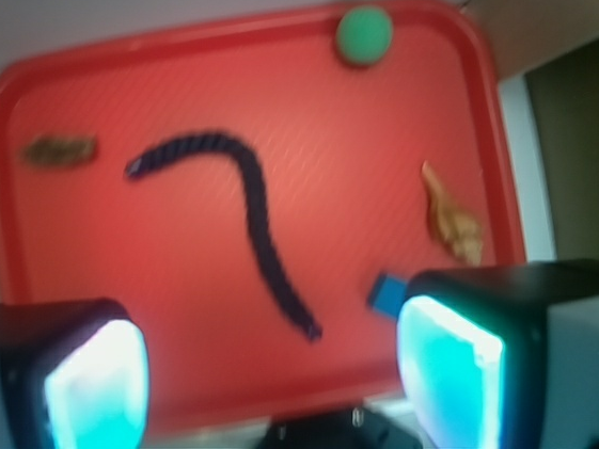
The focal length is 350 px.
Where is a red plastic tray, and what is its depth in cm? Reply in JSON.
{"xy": [92, 77], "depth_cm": 26.7}
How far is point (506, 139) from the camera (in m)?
0.265
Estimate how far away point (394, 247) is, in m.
0.271
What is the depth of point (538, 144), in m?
0.280
